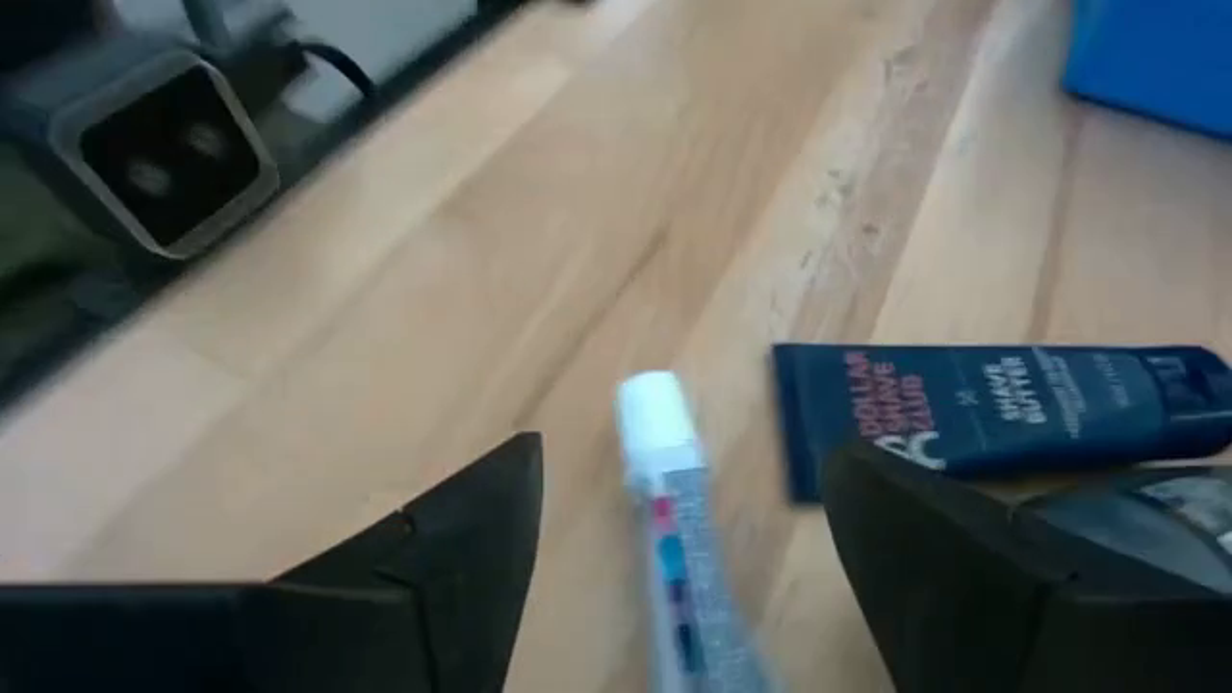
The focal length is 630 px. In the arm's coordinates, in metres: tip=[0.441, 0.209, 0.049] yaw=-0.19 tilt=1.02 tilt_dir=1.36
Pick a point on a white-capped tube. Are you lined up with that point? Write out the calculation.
White-capped tube: at (663, 487)
Going straight down, the gripper lands at: (670, 510)
Gap right in the picture ≈ -0.002 m
Gap up in the picture ≈ 0.005 m
Picture right, in the arm's axes = (cos(yaw), sin(yaw)) = (cos(-0.19), sin(-0.19)) = (0.982, -0.189)
Picture up, in the arm's axes = (-sin(yaw), cos(yaw)) = (0.189, 0.982)
Move = gap right × picture right + gap up × picture up = -0.002 × (0.982, -0.189) + 0.005 × (0.189, 0.982) = (-0.001, 0.005) m
New position = tip + move = (0.441, 0.209) + (-0.001, 0.005) = (0.440, 0.214) m
Length of the move = √((-0.001)² + 0.005²) = 0.005 m
Lined up (within 0.02 m)? 0.005 < 0.02, so yes
